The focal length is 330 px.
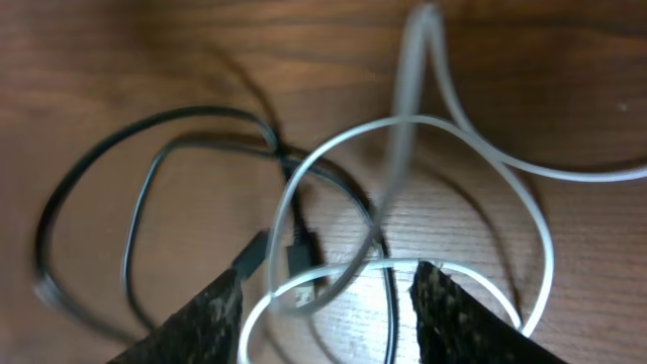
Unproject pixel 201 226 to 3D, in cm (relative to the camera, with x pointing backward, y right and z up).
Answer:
(-19.6, -7.1, -2.8)

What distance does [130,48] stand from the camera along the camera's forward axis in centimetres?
19.8

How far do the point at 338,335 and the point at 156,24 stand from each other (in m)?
0.202

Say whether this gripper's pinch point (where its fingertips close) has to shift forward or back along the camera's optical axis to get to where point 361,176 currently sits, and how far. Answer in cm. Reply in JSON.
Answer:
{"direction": "forward", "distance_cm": 6.2}

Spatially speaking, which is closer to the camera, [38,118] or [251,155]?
[251,155]

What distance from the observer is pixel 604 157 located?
0.121 metres

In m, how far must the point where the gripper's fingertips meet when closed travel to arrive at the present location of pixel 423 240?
0.073

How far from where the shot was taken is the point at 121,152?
0.212 meters

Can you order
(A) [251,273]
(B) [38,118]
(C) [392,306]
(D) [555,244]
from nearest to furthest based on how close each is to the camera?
(D) [555,244]
(C) [392,306]
(A) [251,273]
(B) [38,118]

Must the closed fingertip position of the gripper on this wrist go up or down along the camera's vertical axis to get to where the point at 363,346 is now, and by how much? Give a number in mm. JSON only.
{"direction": "down", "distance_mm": 50}

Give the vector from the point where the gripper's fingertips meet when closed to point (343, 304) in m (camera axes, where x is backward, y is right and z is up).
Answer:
(-0.073, 0.012, -0.029)

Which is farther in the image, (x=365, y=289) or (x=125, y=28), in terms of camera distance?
(x=125, y=28)

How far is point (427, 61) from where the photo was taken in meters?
0.139

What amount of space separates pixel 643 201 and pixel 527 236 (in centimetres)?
3.9

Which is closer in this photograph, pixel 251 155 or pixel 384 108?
pixel 384 108

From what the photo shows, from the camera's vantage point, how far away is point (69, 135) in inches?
9.02

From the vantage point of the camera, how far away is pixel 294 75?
6.38 inches

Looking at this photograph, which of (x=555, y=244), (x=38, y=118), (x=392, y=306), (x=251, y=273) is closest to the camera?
(x=555, y=244)

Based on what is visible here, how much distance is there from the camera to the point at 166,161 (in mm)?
199

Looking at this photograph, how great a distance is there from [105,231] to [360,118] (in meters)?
0.195

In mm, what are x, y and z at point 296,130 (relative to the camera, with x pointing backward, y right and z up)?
(-166, -12, 25)

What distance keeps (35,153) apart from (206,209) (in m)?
0.161

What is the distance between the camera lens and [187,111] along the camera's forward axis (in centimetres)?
18.9

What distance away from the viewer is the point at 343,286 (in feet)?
0.547

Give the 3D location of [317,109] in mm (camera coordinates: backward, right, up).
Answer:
(-160, -1, 34)

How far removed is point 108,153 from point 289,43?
0.146 m

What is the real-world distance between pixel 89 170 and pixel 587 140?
281 millimetres
